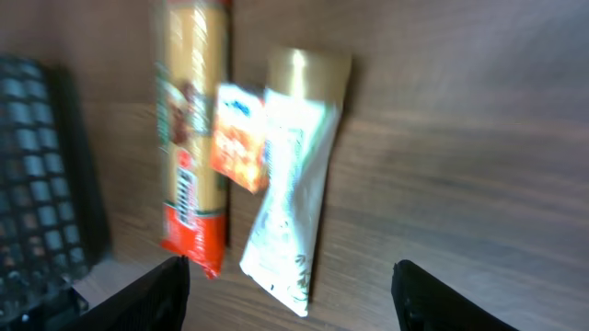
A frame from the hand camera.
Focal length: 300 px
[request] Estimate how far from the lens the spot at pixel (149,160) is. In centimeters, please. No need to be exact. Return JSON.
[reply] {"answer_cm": 37}
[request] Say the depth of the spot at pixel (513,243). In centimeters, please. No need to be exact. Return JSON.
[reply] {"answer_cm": 16}
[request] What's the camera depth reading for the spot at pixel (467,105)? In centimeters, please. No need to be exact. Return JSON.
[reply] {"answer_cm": 17}
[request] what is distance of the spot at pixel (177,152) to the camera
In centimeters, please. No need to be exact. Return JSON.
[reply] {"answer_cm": 27}
